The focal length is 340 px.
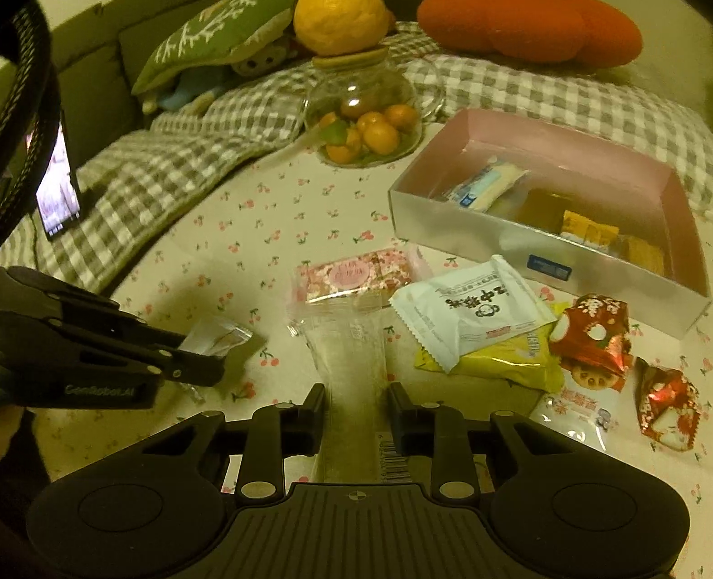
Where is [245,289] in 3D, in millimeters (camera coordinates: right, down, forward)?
(-90, -1, 267)

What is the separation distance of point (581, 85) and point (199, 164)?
488mm

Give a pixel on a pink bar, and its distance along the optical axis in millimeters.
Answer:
(355, 278), 217 millimeters

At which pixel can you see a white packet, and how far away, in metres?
(471, 310), 0.174 metres

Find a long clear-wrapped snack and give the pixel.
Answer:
(346, 359)

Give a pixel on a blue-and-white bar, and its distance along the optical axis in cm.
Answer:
(484, 187), 25.6 cm

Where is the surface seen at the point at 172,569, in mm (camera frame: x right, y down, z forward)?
(-27, 40, 31)

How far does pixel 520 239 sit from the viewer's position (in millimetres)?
200

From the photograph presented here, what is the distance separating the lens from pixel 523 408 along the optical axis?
16.5 centimetres

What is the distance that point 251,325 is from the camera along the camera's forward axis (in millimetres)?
242

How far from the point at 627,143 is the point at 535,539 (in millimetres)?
418

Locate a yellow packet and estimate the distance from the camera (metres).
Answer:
(507, 364), 0.166 metres

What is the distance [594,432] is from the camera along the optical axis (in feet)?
0.438

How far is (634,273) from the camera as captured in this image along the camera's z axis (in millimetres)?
158

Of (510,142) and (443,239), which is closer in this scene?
(443,239)

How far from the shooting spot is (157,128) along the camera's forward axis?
616mm

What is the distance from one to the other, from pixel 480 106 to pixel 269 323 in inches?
13.64

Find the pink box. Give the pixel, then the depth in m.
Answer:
(475, 224), 0.215 m

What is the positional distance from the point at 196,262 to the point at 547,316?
0.299 metres

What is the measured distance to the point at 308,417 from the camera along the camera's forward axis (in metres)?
0.099

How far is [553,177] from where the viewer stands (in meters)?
0.291

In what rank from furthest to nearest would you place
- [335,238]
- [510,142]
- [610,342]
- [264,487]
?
1. [510,142]
2. [335,238]
3. [610,342]
4. [264,487]

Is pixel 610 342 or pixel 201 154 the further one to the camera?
pixel 201 154
